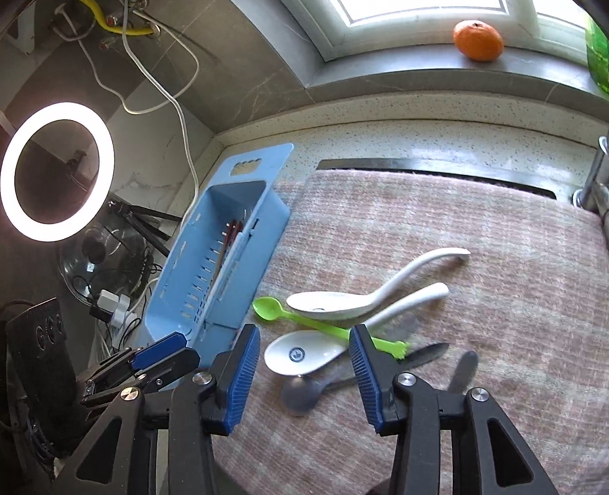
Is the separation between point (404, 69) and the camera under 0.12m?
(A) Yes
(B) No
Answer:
(B)
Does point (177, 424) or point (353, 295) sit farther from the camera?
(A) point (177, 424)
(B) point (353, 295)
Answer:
(B)
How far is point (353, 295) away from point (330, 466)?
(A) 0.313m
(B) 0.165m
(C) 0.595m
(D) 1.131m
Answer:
(B)
